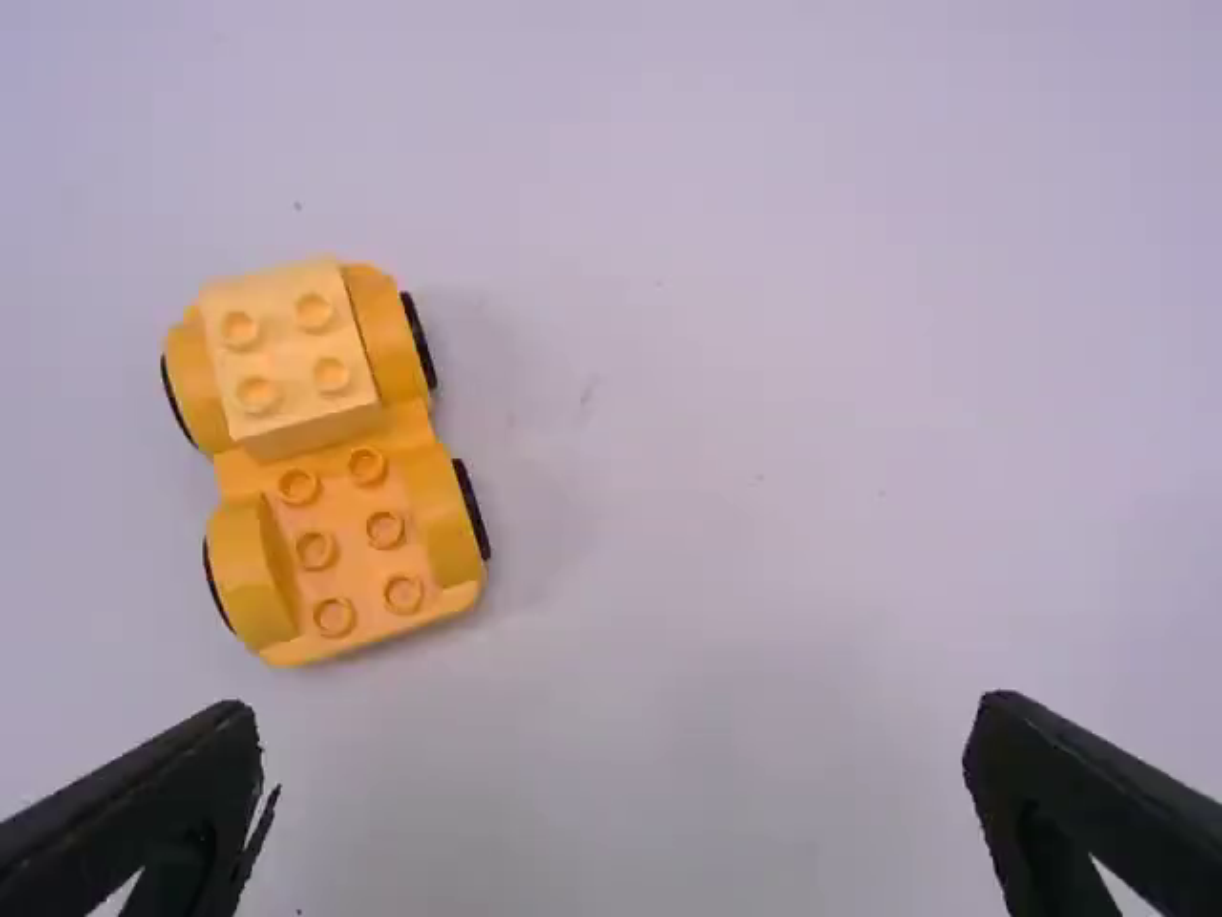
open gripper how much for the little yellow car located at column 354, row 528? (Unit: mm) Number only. 51
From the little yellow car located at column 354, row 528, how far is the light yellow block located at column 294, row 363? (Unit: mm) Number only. 39
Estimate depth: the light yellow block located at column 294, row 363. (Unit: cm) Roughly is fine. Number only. 17
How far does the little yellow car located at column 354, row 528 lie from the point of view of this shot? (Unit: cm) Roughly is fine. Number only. 17
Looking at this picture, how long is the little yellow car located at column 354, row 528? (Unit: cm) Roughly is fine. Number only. 9
